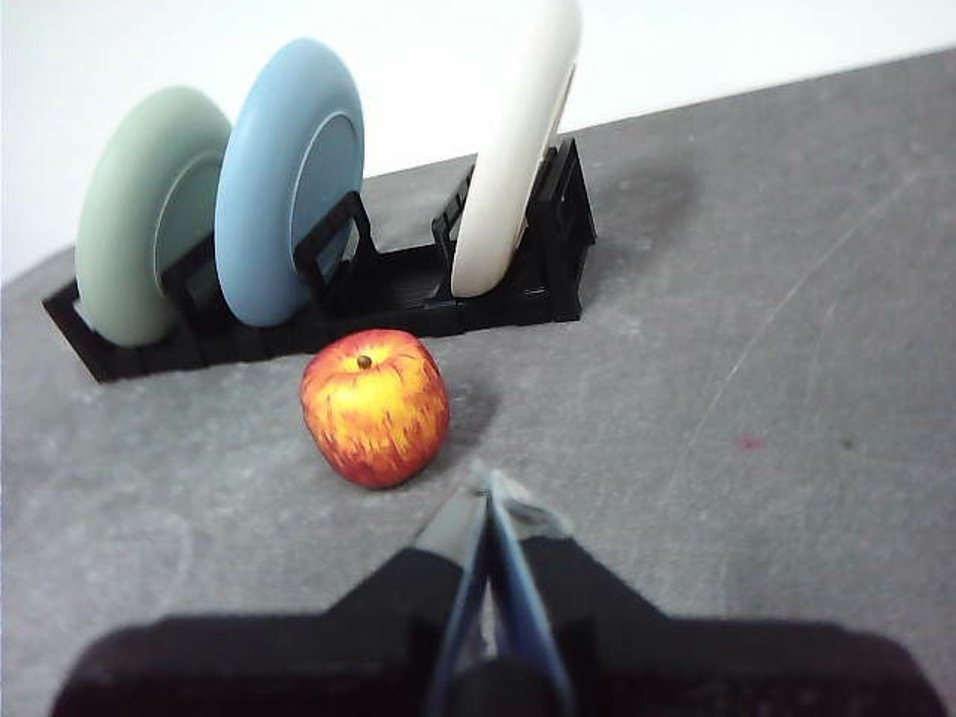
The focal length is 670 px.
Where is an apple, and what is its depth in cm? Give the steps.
Position in the image: (372, 407)
Opposite edges: (340, 340), (415, 474)
Size in the image = sqrt((415 - 340)**2 + (474 - 340)**2) = 154 px
Actual size ~ 7.7 cm
Distance = focal length * actual size / size in the image = 670 * 7.7 / 154 = 33.5 cm
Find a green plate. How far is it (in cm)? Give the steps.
Position in the image: (141, 208)
Opposite edges: (102, 335), (194, 90)
Size in the image = sqrt((194 - 102)**2 + (335 - 90)**2) = 262 px
Actual size ~ 18.2 cm
Distance = focal length * actual size / size in the image = 670 * 18.2 / 262 = 46.5 cm
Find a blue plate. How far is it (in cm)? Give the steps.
Position in the image: (284, 178)
Opposite edges: (235, 315), (335, 56)
Size in the image = sqrt((335 - 235)**2 + (315 - 56)**2) = 278 px
Actual size ~ 18.0 cm
Distance = focal length * actual size / size in the image = 670 * 18.0 / 278 = 43.4 cm
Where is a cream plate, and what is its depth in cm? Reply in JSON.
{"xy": [516, 151], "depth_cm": 34.3}
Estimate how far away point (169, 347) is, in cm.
52.0
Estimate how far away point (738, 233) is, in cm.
45.2
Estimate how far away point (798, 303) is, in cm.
36.7
